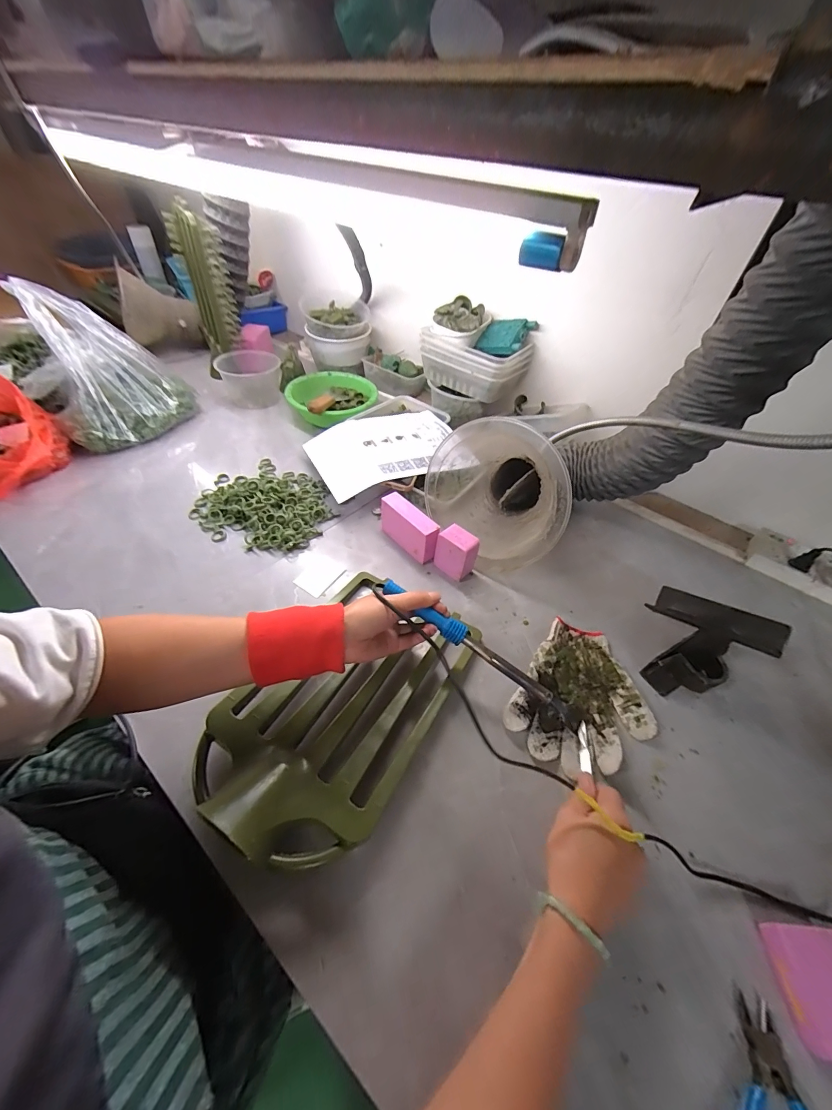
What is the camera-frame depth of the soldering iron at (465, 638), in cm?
44.3
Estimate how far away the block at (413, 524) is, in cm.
61.6
